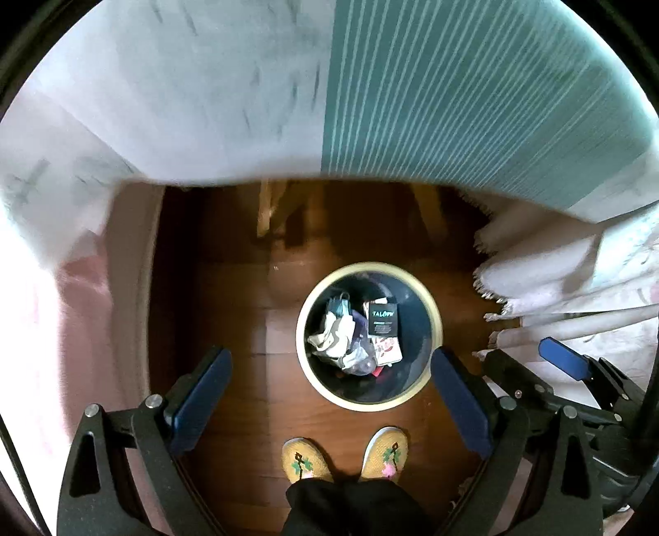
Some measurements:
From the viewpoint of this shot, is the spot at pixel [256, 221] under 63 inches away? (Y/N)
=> Y.
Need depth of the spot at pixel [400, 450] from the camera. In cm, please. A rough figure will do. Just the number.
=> 51
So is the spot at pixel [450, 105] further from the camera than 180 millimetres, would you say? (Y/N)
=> N.
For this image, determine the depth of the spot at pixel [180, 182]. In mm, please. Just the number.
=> 134
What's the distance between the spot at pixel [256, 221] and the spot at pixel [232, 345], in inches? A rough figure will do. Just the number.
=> 14
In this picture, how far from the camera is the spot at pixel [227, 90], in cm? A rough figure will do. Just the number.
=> 8
